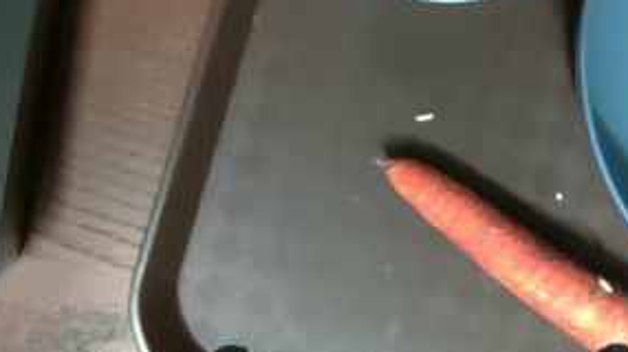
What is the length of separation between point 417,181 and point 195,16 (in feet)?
0.345

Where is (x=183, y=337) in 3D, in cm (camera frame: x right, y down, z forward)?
(-4.9, 6.2, 29.1)

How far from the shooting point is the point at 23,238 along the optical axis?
29.2cm

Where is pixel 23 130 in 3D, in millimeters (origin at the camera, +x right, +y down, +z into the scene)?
(-101, -16, 267)

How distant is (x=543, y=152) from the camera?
0.279 m

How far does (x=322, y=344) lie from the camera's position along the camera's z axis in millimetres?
291

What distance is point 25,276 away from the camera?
11.56 inches

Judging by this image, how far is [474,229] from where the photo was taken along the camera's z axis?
0.264m

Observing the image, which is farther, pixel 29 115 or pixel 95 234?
pixel 95 234

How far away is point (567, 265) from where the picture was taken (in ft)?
0.865

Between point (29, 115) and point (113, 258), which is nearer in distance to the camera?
point (29, 115)

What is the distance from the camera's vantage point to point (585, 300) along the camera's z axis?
0.260 metres

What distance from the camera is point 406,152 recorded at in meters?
0.280

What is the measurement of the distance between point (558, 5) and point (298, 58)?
0.344ft

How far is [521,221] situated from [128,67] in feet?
0.538

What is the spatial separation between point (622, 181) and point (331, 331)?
0.416 feet

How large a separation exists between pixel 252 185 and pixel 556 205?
0.121 m

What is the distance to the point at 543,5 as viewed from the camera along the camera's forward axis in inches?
10.67

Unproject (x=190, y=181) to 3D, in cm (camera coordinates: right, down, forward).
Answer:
(-4.6, 0.2, 28.3)

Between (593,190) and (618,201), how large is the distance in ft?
0.159
